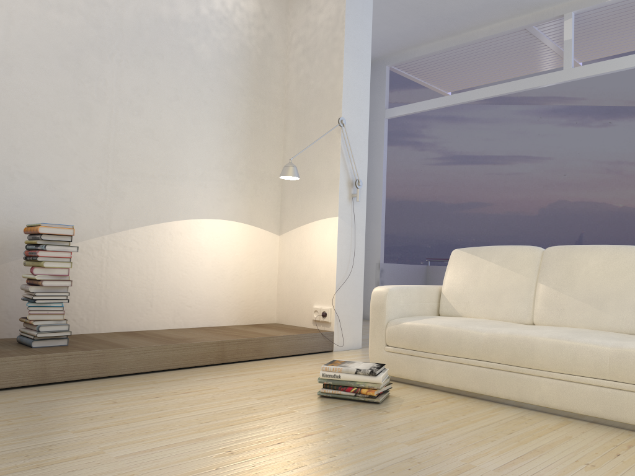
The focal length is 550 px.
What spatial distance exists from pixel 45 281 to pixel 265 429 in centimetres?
165

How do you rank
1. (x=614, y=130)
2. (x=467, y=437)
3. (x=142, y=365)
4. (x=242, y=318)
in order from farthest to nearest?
(x=614, y=130) → (x=242, y=318) → (x=142, y=365) → (x=467, y=437)

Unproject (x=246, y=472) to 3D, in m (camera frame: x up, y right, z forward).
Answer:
(-0.75, -0.23, 1.75)

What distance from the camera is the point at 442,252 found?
1065 cm

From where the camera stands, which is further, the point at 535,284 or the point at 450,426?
the point at 535,284

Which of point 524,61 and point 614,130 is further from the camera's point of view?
point 614,130

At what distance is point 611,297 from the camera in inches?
118

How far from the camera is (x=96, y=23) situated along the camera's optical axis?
12.4 feet

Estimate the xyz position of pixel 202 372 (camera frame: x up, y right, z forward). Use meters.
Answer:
(-0.82, -0.70, 3.37)

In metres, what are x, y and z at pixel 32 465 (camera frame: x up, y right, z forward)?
(-0.72, -0.90, 1.74)

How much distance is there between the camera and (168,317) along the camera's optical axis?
13.6 feet

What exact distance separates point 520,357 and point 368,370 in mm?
758

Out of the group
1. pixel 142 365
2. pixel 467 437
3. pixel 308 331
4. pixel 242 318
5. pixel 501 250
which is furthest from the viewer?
pixel 242 318

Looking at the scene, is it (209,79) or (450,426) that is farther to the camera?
(209,79)

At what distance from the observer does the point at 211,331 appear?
4.11 metres

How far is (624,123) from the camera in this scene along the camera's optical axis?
10529 millimetres

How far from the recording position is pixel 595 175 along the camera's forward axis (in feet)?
34.5

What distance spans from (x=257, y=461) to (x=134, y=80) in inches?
120

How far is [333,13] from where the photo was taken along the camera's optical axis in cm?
465

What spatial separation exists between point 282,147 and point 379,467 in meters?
3.57

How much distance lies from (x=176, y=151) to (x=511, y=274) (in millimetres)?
2579

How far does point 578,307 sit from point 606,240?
837cm

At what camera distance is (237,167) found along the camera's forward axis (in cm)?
463
